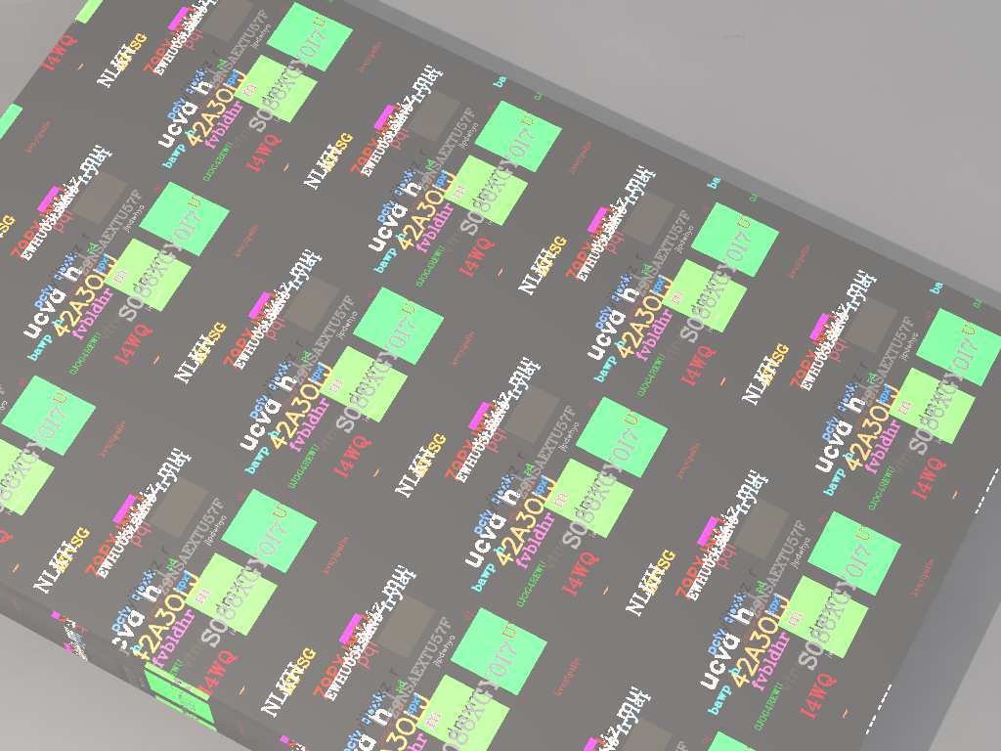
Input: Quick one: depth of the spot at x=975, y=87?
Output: 61.7 cm.
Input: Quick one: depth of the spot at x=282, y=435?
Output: 54.7 cm.
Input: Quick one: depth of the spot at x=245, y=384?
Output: 55.2 cm.
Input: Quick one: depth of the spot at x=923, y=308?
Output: 56.3 cm.
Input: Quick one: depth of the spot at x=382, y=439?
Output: 54.7 cm.
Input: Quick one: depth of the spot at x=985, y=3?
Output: 62.8 cm.
